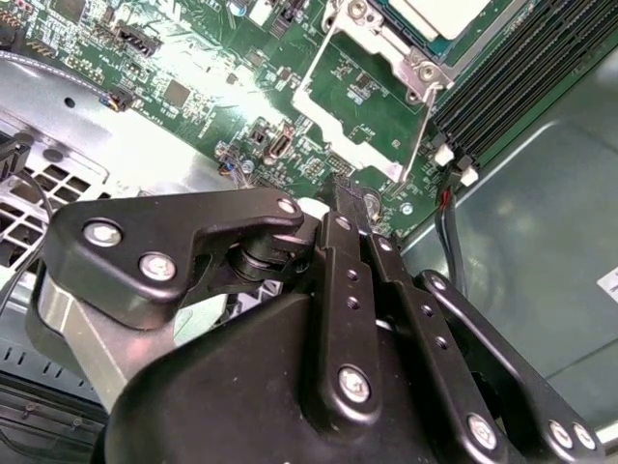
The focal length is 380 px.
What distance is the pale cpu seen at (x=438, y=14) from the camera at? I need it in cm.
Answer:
17.2
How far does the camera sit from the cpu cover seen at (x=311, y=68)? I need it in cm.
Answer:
19.0
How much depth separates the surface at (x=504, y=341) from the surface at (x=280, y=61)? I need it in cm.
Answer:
8.2
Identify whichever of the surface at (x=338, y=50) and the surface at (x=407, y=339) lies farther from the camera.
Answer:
surface at (x=338, y=50)
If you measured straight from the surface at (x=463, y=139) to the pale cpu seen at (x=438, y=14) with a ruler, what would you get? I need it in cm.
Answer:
6.7
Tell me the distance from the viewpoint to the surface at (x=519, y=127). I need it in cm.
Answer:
21.0
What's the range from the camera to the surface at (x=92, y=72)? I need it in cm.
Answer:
19.3
